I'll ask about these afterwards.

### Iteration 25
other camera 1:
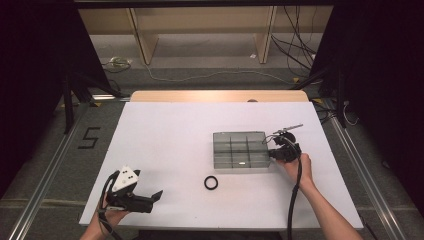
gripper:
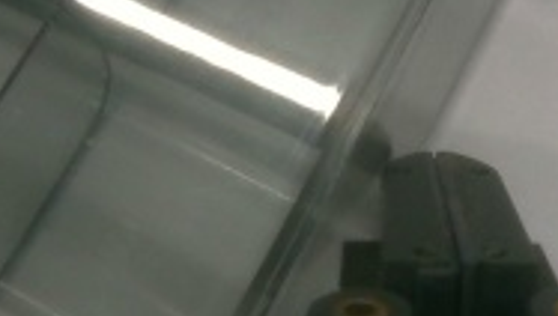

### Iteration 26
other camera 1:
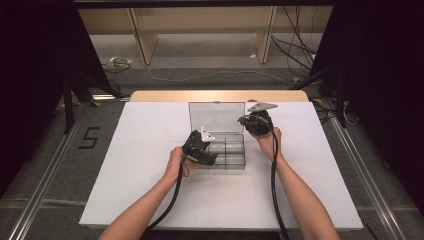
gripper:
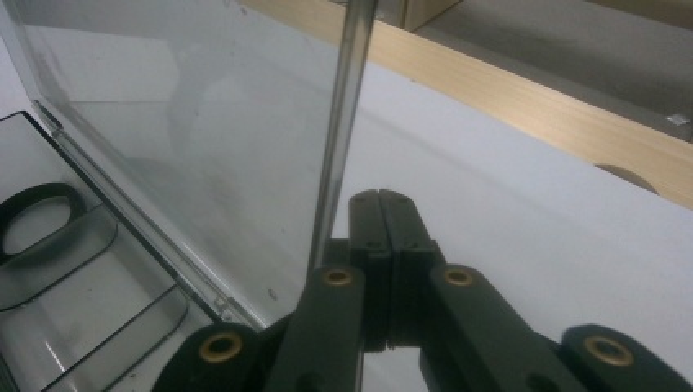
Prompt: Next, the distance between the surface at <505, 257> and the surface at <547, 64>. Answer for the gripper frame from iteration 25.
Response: 62 millimeters


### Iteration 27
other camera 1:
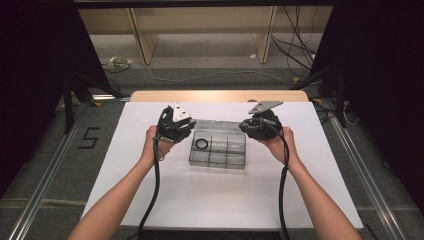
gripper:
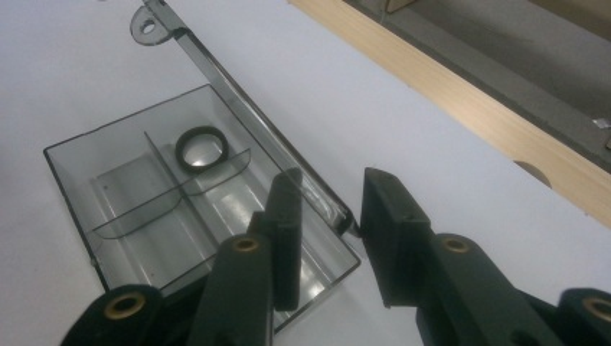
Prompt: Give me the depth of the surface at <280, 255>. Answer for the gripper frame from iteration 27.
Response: 74 millimeters

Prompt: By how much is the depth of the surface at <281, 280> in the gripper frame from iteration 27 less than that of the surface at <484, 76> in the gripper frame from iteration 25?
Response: 46 millimeters

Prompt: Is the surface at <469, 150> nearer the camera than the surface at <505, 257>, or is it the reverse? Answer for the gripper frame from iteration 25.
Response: the surface at <505, 257>

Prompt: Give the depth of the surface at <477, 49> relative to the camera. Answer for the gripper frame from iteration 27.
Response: 1701 millimeters

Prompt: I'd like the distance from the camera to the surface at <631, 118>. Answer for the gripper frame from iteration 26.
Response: 1418 millimeters

